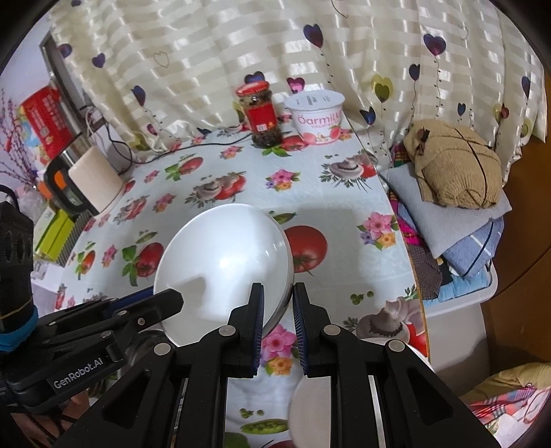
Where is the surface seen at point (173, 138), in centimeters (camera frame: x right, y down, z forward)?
(-29.8, -28.3, 52.6)

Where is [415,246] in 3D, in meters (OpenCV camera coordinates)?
(0.363, 0.032, 0.462)

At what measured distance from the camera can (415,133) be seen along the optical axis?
404 millimetres

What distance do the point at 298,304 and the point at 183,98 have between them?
540 mm

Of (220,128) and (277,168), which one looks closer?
(277,168)

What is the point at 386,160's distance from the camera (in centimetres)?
50.4

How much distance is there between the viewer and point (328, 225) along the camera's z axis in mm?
265

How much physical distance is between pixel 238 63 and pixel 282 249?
1.487 ft

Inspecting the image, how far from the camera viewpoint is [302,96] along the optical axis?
360 millimetres

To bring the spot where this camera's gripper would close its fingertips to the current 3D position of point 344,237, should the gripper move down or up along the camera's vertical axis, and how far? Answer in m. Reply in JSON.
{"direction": "up", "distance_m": 0.032}

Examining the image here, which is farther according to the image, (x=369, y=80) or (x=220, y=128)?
(x=220, y=128)

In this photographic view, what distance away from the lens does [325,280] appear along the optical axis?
0.731 feet

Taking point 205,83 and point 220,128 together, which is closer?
point 205,83

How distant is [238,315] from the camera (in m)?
0.090

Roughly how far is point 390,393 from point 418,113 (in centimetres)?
63.4

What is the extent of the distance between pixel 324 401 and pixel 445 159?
0.487 meters

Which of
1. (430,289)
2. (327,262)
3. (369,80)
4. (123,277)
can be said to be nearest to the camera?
(327,262)

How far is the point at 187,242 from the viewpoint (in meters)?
0.169

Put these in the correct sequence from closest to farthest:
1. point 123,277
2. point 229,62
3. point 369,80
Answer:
1. point 123,277
2. point 229,62
3. point 369,80

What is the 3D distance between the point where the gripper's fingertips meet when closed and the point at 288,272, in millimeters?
17

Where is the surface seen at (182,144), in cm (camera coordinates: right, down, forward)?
(-27.9, -26.9, 55.3)

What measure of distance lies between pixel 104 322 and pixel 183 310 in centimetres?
7.3

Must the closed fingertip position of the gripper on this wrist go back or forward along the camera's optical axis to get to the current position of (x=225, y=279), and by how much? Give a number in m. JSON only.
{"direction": "forward", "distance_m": 0.045}

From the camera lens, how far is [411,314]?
0.560 ft

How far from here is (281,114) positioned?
0.475 metres

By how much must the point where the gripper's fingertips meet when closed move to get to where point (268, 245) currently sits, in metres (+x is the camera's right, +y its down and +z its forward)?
(-0.006, -0.028, 0.032)

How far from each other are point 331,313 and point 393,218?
140 mm
